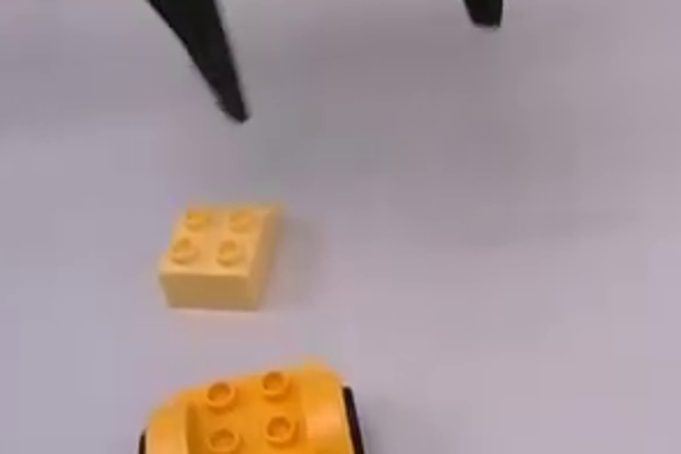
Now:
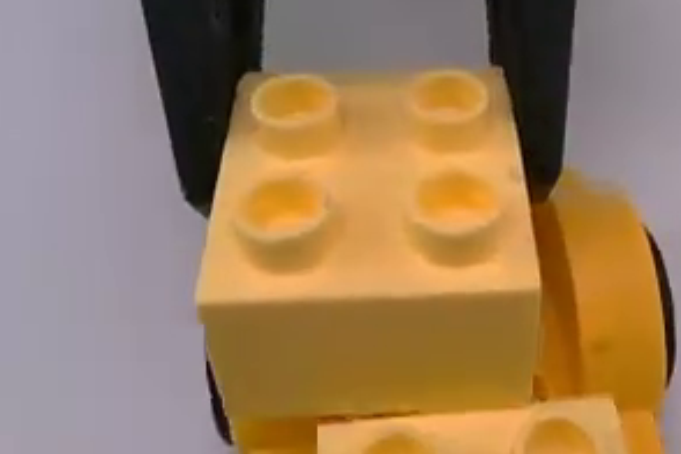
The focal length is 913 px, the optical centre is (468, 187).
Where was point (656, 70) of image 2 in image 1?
[394, 292]
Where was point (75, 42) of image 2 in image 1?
[60, 309]
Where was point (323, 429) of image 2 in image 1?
out of view
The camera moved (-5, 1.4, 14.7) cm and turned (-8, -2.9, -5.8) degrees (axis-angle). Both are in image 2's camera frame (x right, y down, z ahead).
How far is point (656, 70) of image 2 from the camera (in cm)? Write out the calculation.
Match in image 1: (394, 292)
Lens distortion: small
Without the rotation = (394, 292) rotated by (8, 2.9, 5.8) degrees = (437, 159)
Disparity in x = 437 - 656 = -219 px
Pixels from centre = 437 - 468 = -31 px
Depth = (focal length * move right - pixels from centre * move ahead) / disparity = (913 * (-5) - (-31) * 14.7) / (-219) = (-4565 - (-455.7)) / (-219) = -4109.3 / (-219) = 18.8 cm
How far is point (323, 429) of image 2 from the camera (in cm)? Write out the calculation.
Match in image 1: out of view, so can't triangulate
Depth by eye ≈ 9.3 cm
